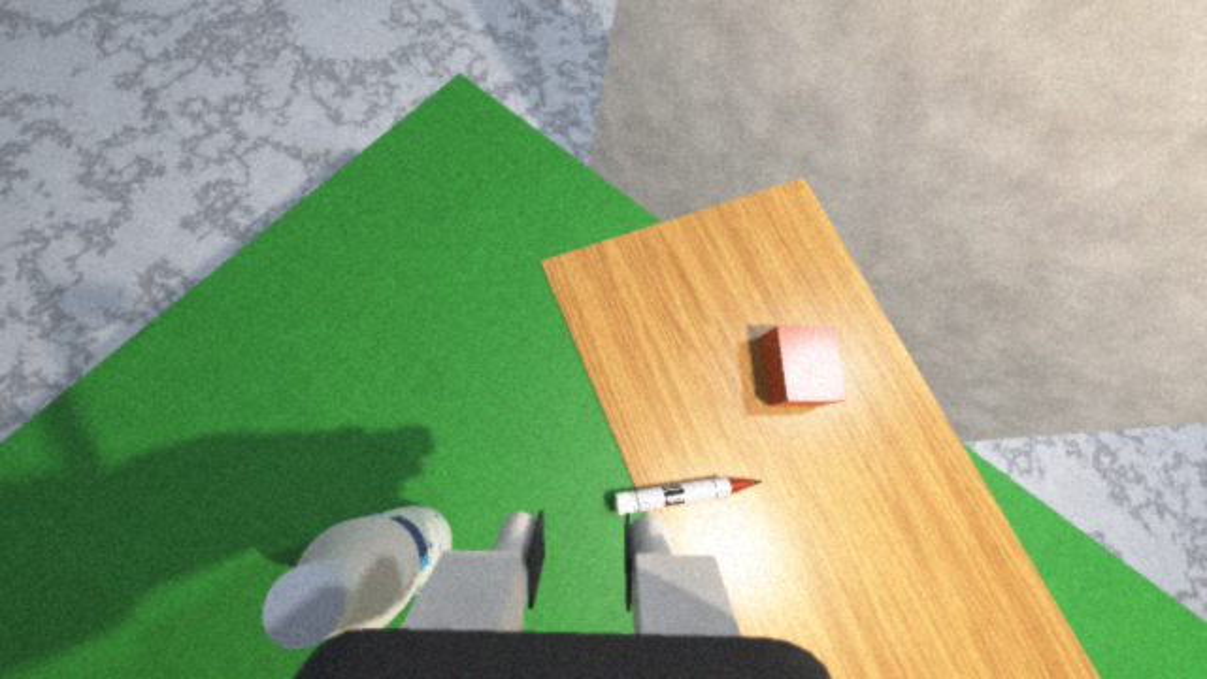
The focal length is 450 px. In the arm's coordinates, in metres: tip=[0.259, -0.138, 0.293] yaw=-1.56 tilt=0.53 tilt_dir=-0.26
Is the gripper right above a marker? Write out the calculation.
Marker: pixel (679, 495)
Going straight down, the gripper lands at: (559, 502)
Error right in the picture ≈ 0.093 m
Error up in the picture ≈ 0.007 m
Picture right, in the arm's axes = (cos(yaw), sin(yaw)) = (cos(-1.56), sin(-1.56)) = (0.011, -1.000)
Picture up, in the arm's axes = (-sin(yaw), cos(yaw)) = (1.000, 0.011)
Move = error right × picture right + error up × picture up = 0.093 × (0.011, -1.000) + 0.007 × (1.000, 0.011) = (0.008, -0.093) m
Target = tip + move = (0.259, -0.138) + (0.008, -0.093) = (0.267, -0.231) m
Length of the move = √(0.008² + (-0.093)²) = 0.093 m
Lined up (within 0.02 m)? 0.093 ≥ 0.02, so no
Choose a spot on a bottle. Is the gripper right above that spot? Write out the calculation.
Bottle: pixel (355, 576)
Going straight down, the gripper lands at: (559, 502)
Error right in the picture ≈ -0.095 m
Error up in the picture ≈ -0.024 m
Picture right, in the arm's axes = (cos(yaw), sin(yaw)) = (cos(-1.56), sin(-1.56)) = (0.011, -1.000)
Picture up, in the arm's axes = (-sin(yaw), cos(yaw)) = (1.000, 0.011)
Move = error right × picture right + error up × picture up = -0.095 × (0.011, -1.000) + (-0.024) × (1.000, 0.011) = (-0.025, 0.095) m
Target = tip + move = (0.259, -0.138) + (-0.025, 0.095) = (0.234, -0.043) m
Length of the move = √((-0.025)² + 0.095²) = 0.098 m
Lined up (within 0.02 m)? 0.098 ≥ 0.02, so no
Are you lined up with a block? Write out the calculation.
Block: pixel (802, 366)
Going straight down, the gripper lands at: (559, 502)
Error right in the picture ≈ 0.198 m
Error up in the picture ≈ 0.111 m
Picture right, in the arm's axes = (cos(yaw), sin(yaw)) = (cos(-1.56), sin(-1.56)) = (0.011, -1.000)
Picture up, in the arm's axes = (-sin(yaw), cos(yaw)) = (1.000, 0.011)
Move = error right × picture right + error up × picture up = 0.198 × (0.011, -1.000) + 0.111 × (1.000, 0.011) = (0.113, -0.197) m
Target = tip + move = (0.259, -0.138) + (0.113, -0.197) = (0.372, -0.335) m
Length of the move = √(0.113² + (-0.197)²) = 0.227 m
Lined up (within 0.02 m)? 0.227 ≥ 0.02, so no
